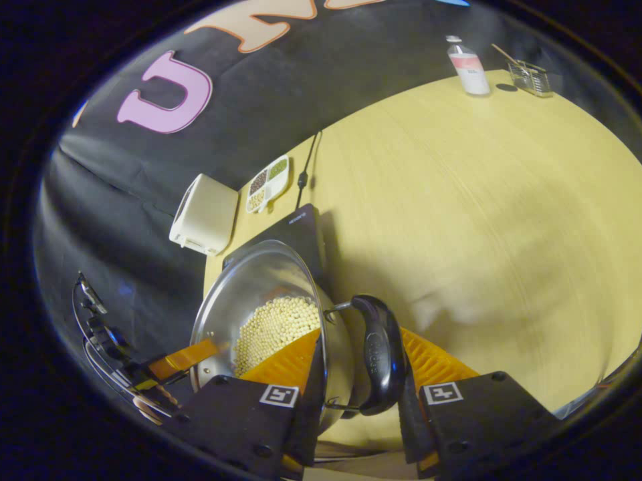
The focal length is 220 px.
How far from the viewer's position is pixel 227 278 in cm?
27.8

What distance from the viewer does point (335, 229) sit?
36.5 centimetres

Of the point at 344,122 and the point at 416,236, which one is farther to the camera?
the point at 344,122

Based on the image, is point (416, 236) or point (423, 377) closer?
point (423, 377)

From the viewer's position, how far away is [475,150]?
0.805 ft

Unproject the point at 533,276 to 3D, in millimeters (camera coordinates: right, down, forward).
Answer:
(235, 46, 148)

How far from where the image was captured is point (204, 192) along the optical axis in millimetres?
546

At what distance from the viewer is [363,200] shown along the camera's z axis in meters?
0.350

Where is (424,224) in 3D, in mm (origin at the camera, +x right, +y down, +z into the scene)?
(139, -26, 264)

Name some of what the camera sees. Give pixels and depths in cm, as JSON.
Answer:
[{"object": "pot", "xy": [248, 280], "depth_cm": 27.3}, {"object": "cooktop", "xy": [301, 227], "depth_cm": 33.4}]

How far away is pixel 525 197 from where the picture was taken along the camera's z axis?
17.9cm

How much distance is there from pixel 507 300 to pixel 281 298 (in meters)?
0.267

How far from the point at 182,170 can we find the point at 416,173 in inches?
26.33

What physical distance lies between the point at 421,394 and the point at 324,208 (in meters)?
0.375

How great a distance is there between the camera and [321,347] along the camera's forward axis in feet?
0.369

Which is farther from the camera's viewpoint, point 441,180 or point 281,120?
point 281,120

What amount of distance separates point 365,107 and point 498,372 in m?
0.628

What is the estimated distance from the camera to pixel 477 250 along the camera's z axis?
0.673ft
